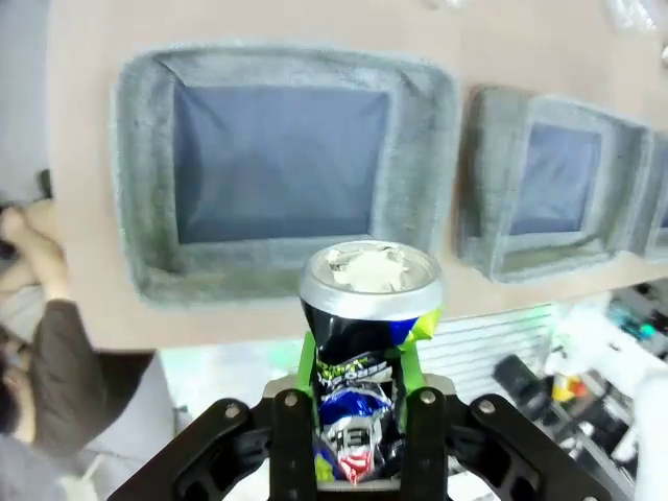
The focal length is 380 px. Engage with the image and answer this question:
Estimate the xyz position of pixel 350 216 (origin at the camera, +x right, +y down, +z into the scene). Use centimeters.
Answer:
(1.3, -4.3, 40.4)

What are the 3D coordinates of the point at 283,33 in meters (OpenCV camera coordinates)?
(-0.052, -0.209, 0.313)

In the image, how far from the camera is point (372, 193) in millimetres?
399

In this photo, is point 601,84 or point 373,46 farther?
point 601,84

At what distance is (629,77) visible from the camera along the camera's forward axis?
429mm

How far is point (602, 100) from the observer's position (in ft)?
1.422

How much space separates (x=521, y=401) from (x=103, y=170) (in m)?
0.900

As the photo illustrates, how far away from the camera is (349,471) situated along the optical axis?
0.110 m

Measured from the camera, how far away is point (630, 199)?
1.438 feet

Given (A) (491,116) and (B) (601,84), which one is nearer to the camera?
(A) (491,116)

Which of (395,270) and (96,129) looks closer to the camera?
(395,270)

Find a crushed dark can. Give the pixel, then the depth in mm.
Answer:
[365, 314], 108 mm

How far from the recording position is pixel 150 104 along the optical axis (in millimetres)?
294

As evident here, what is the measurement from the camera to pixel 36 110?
78.5 centimetres

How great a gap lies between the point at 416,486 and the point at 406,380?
0.129 feet

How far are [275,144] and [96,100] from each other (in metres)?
0.186

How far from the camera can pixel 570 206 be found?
48.5 cm

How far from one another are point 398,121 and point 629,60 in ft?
1.464
